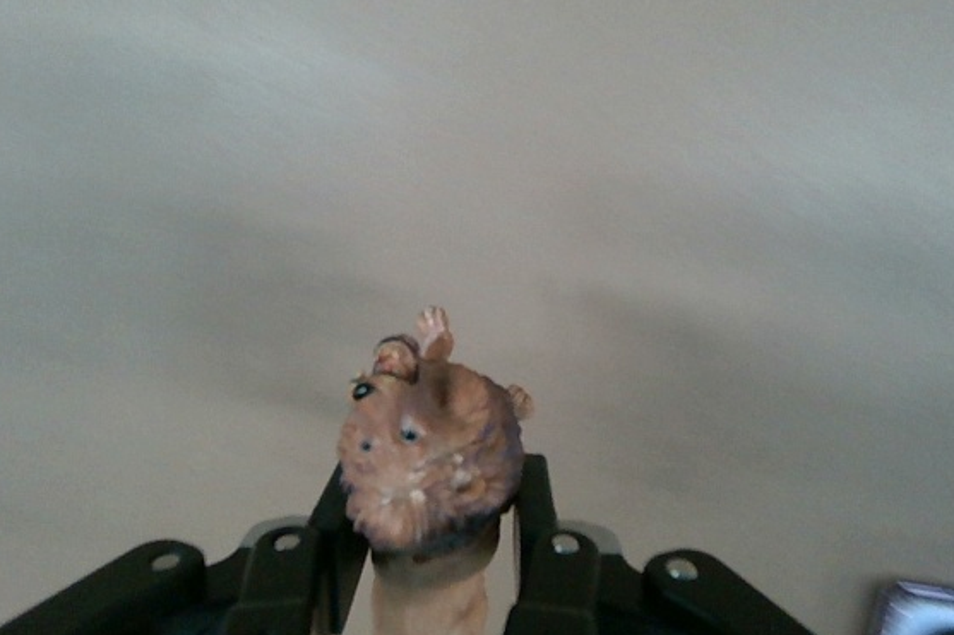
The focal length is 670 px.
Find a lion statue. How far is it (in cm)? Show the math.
Pixel: (429, 454)
Edge pixels: (342, 471), (504, 509)
Span in pixels = √((504 - 342)² + (509 - 471)²) = 166 px
Actual span ≈ 3.1 cm
Depth = focal length · actual span / span in pixels = 670 · 3.1 / 166 = 12.5 cm
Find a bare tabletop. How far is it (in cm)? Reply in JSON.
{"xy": [478, 106], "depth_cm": 27.2}
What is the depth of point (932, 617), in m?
0.280
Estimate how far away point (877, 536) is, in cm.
29.2
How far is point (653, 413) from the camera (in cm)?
29.0
